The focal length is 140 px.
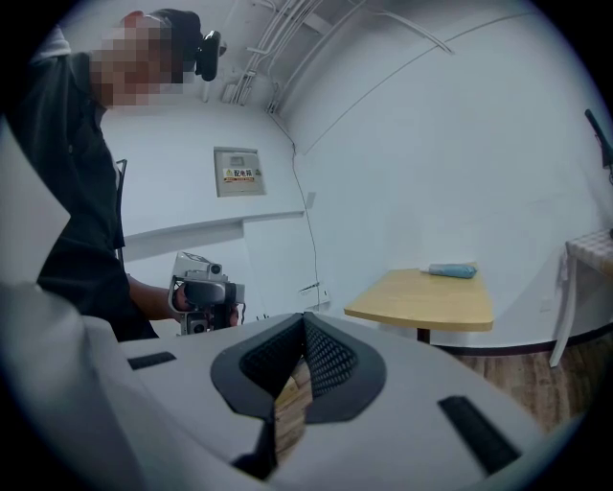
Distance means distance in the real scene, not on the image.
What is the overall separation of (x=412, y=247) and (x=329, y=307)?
111.8 centimetres

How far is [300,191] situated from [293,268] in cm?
86.7

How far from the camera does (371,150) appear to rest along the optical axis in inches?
37.87

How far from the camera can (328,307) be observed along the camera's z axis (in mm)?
1571

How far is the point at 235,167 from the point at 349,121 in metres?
1.16

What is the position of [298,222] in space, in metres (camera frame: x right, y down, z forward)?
(-0.089, -0.222, 1.528)

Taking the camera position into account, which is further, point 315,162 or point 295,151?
point 295,151

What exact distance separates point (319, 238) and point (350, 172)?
730 mm

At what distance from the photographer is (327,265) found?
156.1 cm

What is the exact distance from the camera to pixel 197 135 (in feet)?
3.42

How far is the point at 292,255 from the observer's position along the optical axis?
4.713 feet

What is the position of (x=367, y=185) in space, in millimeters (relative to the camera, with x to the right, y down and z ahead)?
(486, -467, 1066)

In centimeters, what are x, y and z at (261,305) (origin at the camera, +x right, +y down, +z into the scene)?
(-42.3, 57.1, 124.7)

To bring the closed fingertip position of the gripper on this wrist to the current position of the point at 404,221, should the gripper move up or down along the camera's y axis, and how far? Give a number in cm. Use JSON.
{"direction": "up", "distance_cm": 21.4}

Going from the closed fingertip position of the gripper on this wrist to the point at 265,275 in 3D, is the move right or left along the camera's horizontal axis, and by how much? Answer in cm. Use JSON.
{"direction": "left", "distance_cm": 36.7}

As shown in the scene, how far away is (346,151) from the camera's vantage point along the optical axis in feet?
3.72

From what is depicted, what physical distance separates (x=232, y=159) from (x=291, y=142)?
0.84m

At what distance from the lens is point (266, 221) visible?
1.36m

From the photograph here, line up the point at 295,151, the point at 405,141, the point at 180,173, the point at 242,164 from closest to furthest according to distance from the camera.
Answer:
the point at 405,141 < the point at 180,173 < the point at 242,164 < the point at 295,151

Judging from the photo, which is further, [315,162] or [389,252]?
[315,162]

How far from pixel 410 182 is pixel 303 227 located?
1.07 metres

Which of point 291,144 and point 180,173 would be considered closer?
point 180,173

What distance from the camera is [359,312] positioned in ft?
2.03

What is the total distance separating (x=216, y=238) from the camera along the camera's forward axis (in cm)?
115.2

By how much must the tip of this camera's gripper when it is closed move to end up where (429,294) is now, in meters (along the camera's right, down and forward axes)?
(0.563, 0.178, 0.412)

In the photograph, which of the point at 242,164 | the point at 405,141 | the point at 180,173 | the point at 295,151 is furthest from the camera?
the point at 295,151

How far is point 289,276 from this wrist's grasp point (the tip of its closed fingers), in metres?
1.32
